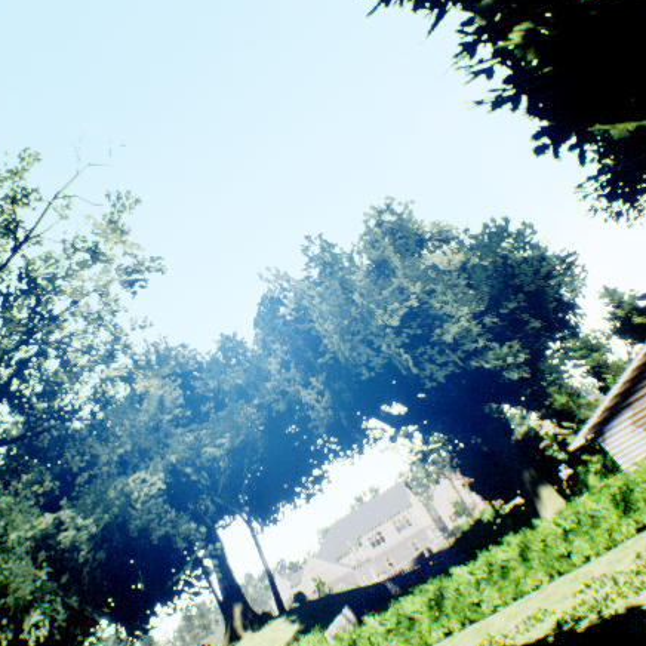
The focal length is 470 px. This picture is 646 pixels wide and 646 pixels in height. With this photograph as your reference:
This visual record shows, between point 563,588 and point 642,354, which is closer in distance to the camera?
point 563,588

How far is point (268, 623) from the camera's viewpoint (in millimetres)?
45920

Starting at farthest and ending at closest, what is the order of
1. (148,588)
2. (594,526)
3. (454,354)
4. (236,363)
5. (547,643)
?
(236,363), (148,588), (454,354), (594,526), (547,643)

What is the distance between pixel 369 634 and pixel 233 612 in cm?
3041

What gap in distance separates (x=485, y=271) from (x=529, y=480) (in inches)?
569

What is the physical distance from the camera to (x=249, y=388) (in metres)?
49.3

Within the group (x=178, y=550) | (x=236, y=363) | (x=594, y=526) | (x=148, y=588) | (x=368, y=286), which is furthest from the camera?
(x=236, y=363)

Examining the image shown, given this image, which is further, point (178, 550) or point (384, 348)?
point (178, 550)

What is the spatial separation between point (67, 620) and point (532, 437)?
46.1m

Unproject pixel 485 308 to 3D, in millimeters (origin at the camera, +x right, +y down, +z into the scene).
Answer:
(10144, -981, 31674)

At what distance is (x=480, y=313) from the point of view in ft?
104

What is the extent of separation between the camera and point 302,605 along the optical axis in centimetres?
4825

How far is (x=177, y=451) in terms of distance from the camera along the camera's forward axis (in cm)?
3921

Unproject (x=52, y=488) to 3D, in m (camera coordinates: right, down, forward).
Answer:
(-12.11, 7.37, 20.27)

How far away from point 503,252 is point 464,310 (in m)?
8.72

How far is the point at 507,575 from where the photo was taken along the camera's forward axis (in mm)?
20652

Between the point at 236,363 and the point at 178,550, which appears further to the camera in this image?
the point at 236,363

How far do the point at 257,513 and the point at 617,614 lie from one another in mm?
40553

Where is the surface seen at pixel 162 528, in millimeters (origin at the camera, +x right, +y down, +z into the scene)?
(-11203, 14118, 32334)

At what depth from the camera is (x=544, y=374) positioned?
1638 inches

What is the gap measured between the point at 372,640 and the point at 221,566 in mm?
31115

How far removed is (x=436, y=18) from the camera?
33.2 feet

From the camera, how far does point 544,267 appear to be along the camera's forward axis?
105 ft
